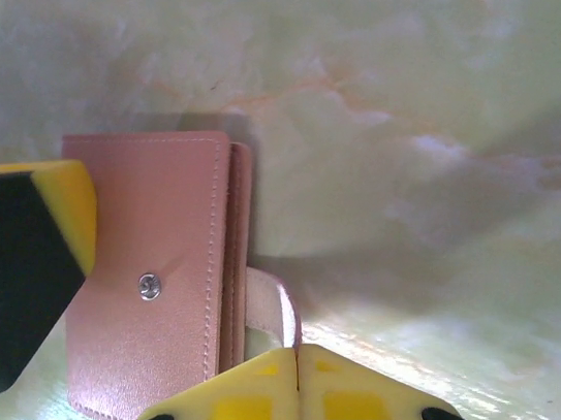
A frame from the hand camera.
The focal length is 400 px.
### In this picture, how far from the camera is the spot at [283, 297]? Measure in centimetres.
about 13.2 cm

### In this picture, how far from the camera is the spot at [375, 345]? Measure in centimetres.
about 12.8 cm

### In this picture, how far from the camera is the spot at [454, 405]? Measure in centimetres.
about 12.0 cm

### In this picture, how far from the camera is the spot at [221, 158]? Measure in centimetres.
about 13.1 cm

